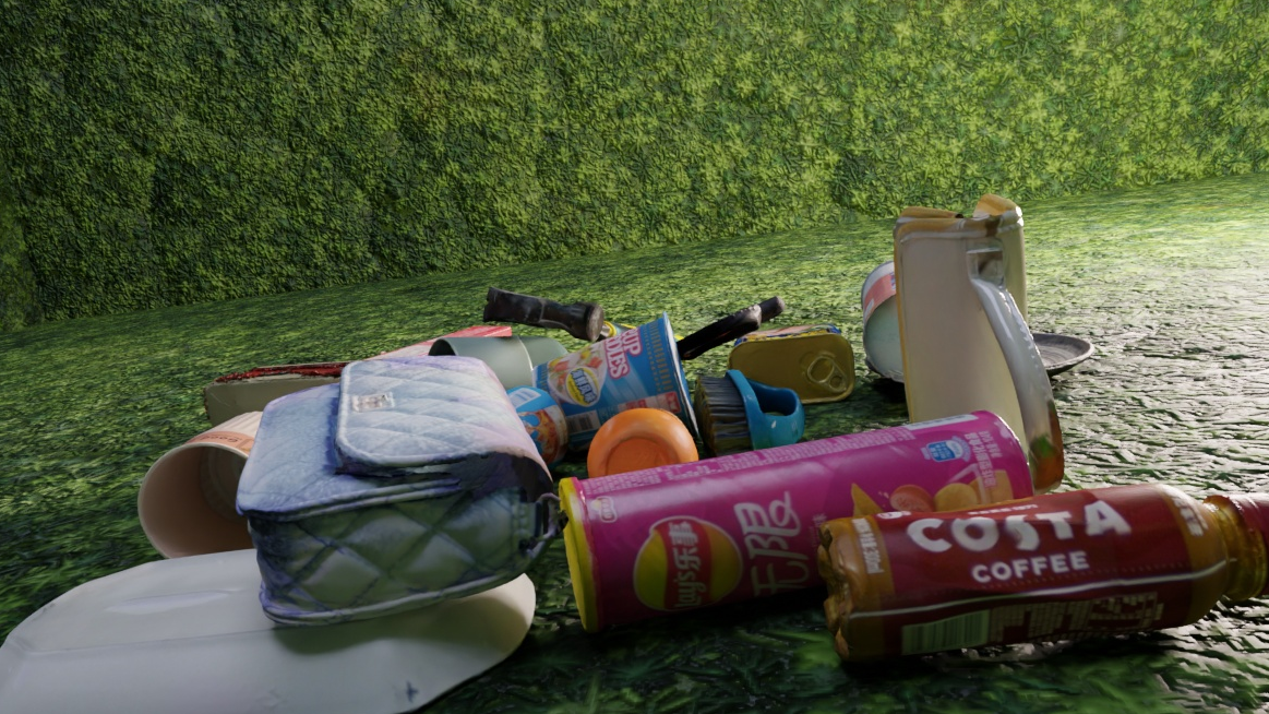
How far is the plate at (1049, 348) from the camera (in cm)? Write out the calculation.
Opposite edges: (865, 362), (1094, 352)
True size across the line of sight: about 18.9 cm
Size in pixels = sqrt((1094 - 865)^2 + (362 - 352)^2) = 229 px
Focal length: about 1000 px
Depth = focal length * true size / size in pixels = 1000 * 18.9 / 229 = 82.5 cm
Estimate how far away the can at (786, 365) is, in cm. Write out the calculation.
Opposite edges: (728, 367), (853, 356)
True size across the line of sight: about 10.6 cm
Size in pixels = sqrt((853 - 728)^2 + (367 - 356)^2) = 125 px
Depth = focal length * true size / size in pixels = 1000 * 10.6 / 125 = 84.8 cm
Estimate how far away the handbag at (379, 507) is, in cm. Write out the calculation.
Opposite edges: (237, 496), (557, 496)
True size across the line of sight: about 15.8 cm
Size in pixels = 557 - 237 = 320 px
Depth = focal length * true size / size in pixels = 1000 * 15.8 / 320 = 49.4 cm
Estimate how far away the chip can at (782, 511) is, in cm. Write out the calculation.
Opposite edges: (565, 554), (1028, 463)
True size across the line of sight: about 22.2 cm
Size in pixels = sqrt((1028 - 565)^2 + (554 - 463)^2) = 472 px
Depth = focal length * true size / size in pixels = 1000 * 22.2 / 472 = 47.0 cm
